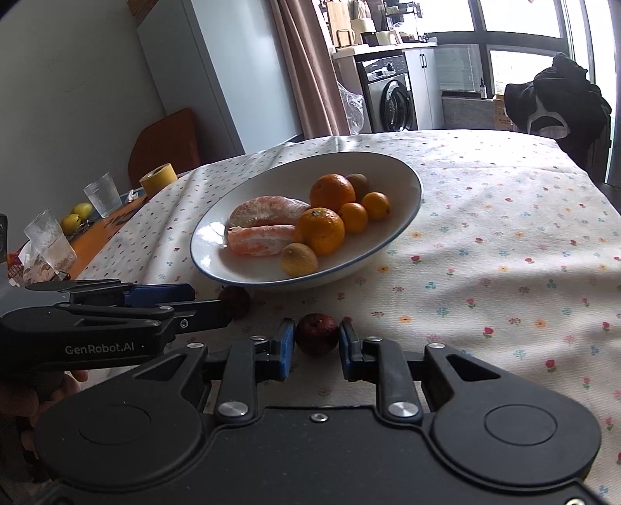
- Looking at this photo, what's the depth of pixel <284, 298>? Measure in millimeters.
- Depth: 211 mm.
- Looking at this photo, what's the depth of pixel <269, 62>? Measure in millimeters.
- Depth: 976 mm.
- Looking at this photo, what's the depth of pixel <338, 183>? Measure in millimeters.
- Depth: 244 mm.
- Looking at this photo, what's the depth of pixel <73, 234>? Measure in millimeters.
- Depth: 598 mm.
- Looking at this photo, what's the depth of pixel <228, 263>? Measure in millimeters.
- Depth: 239 mm.
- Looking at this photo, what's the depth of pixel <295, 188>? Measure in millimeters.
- Depth: 317 mm.
